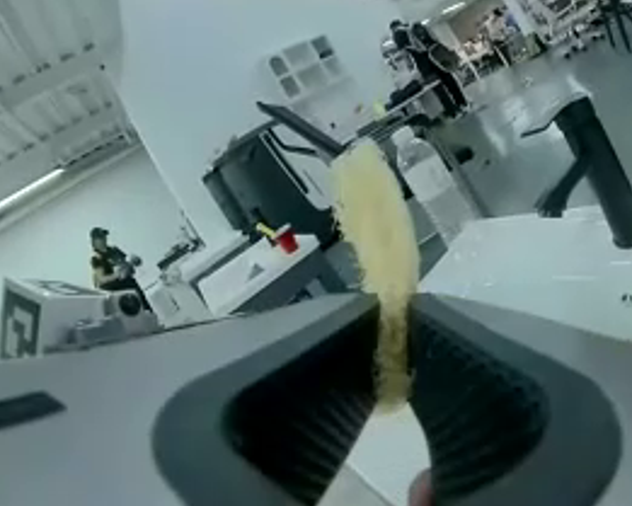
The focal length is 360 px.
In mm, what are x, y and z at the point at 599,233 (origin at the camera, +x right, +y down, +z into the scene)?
(328, 0, 361)

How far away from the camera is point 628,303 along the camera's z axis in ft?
0.990

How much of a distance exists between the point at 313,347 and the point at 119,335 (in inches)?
8.62

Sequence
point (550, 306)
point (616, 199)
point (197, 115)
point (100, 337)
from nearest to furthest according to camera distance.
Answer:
point (100, 337)
point (616, 199)
point (550, 306)
point (197, 115)

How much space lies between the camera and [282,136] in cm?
286.4

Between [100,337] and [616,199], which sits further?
[616,199]

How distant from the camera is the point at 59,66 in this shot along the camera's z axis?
2.882 meters

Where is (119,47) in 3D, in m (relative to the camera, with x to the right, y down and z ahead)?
(-1.792, -1.612, 2.739)

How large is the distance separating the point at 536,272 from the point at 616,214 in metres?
0.136

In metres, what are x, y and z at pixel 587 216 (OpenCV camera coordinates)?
(0.338, -0.023, 0.390)

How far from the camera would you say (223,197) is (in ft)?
10.340

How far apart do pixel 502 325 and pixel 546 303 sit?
0.377 metres

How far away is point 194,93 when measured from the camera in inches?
125.49

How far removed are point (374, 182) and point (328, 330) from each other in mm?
49

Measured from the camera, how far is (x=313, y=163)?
2.987 metres

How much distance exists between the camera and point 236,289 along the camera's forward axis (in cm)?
143.3

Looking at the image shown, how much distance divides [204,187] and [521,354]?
3.325 metres

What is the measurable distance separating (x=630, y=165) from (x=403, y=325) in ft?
5.547

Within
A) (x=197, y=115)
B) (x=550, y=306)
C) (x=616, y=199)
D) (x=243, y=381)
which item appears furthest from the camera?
(x=197, y=115)

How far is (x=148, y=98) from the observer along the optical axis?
2.949 metres

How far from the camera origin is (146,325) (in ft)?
0.948
